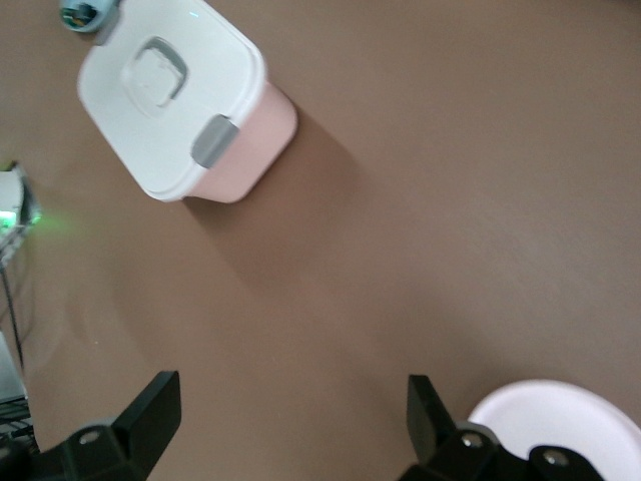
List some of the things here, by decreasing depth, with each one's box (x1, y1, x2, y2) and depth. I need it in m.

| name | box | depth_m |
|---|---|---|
| white electronic device | [0, 169, 24, 234] | 0.894 |
| pink and white container | [78, 0, 296, 202] | 0.503 |
| white round plate | [470, 380, 641, 481] | 0.421 |

